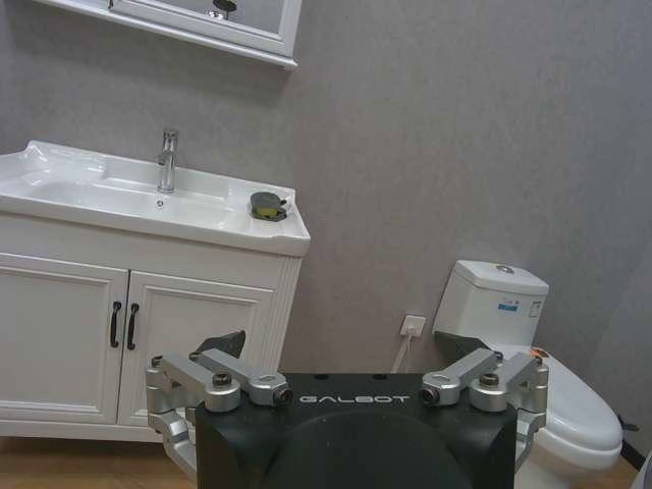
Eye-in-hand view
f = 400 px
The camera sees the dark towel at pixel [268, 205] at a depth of 116.7cm.
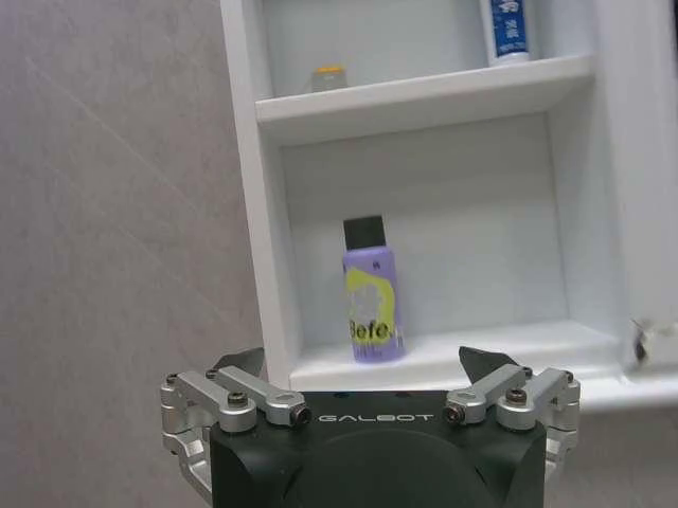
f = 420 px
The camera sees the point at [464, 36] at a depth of 40.7cm.
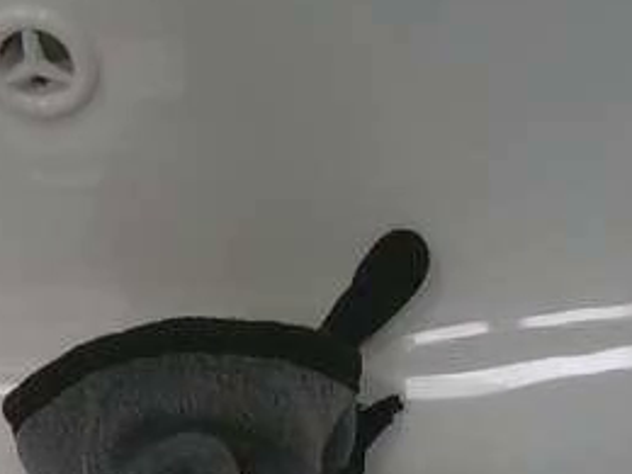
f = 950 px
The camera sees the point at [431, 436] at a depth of 25.6cm.
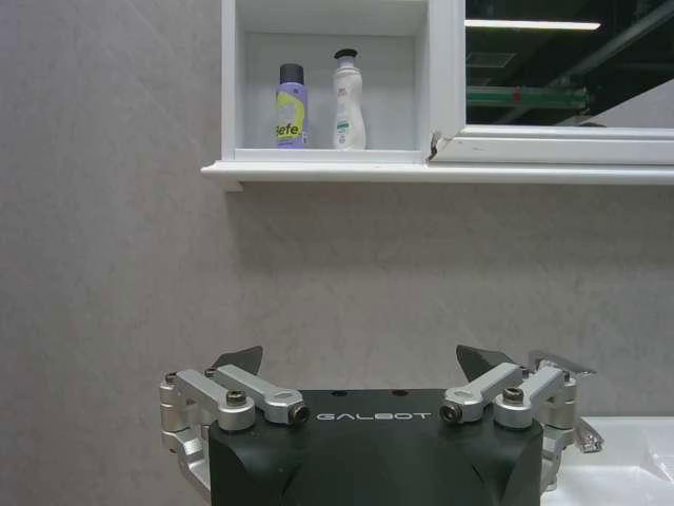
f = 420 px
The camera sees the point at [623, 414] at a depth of 67.5cm.
